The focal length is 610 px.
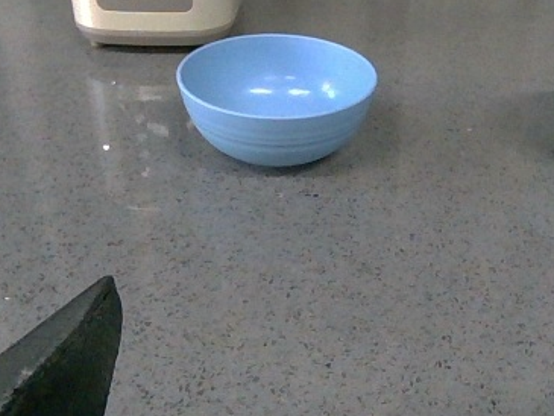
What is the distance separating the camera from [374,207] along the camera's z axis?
37.5 cm

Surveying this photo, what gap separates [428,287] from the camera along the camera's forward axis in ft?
1.04

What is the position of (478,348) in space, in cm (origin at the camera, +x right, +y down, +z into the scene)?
(9.5, 6.6, 28.4)

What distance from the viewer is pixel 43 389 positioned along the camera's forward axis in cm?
7.8

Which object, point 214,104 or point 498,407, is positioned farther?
point 214,104

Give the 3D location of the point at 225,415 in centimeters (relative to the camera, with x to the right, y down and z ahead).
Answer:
(-2.1, 8.5, 25.6)

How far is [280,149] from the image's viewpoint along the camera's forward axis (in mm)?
370

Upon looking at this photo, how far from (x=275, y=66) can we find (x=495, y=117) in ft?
0.59

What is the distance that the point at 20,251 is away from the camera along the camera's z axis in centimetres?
34.1

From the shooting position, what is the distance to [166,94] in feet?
1.65

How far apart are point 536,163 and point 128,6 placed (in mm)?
362

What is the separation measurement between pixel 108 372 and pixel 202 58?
14.18 inches

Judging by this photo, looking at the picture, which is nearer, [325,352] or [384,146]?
[325,352]

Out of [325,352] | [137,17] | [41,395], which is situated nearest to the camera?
[41,395]

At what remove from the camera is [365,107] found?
1.248 feet

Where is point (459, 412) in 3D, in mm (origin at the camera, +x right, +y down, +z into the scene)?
(77, 86, 256)

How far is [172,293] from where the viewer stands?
1.030ft

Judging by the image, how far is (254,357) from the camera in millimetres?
280

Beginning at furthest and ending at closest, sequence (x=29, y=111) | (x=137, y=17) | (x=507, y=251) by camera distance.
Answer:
(x=137, y=17)
(x=29, y=111)
(x=507, y=251)

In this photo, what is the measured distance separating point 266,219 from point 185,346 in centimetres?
10.4

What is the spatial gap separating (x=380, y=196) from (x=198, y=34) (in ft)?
0.86

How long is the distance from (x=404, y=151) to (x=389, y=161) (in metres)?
0.02

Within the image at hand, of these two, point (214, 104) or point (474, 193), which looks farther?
point (214, 104)
